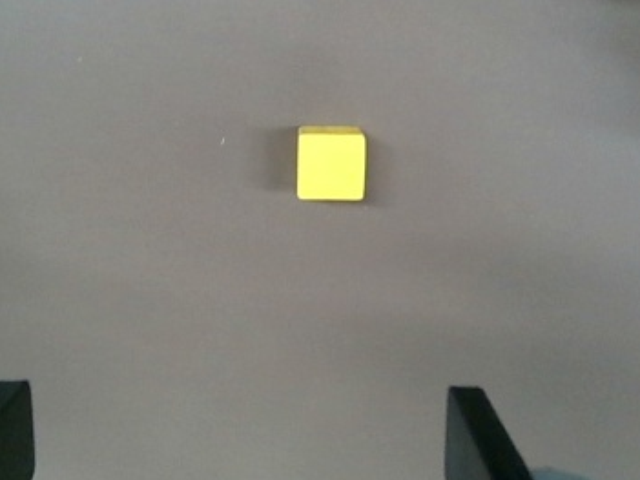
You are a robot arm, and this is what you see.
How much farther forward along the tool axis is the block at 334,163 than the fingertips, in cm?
35.8 centimeters
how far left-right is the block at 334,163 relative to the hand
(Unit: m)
right 0.045 meters
